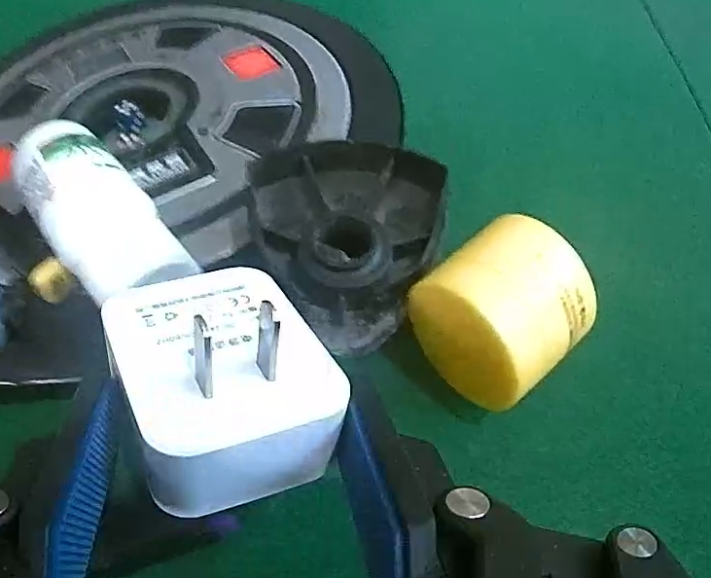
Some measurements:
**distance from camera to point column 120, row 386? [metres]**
0.106m

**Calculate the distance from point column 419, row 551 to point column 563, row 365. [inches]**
4.2in

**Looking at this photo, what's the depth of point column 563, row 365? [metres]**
0.168m

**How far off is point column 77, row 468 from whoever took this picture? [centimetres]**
8.0cm

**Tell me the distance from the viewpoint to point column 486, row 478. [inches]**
5.8in

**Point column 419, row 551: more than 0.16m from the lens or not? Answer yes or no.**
no

